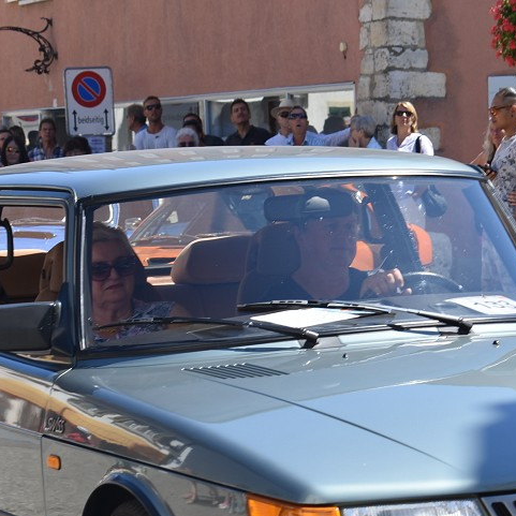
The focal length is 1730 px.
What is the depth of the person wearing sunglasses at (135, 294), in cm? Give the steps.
Opposite edges: (103, 223), (103, 342)
True size ≈ 36.1 cm
Size in pixels = 342 - 223 = 119 px
Distance = focal length · true size / size in pixels = 1730 · 36.1 / 119 = 524.8 cm
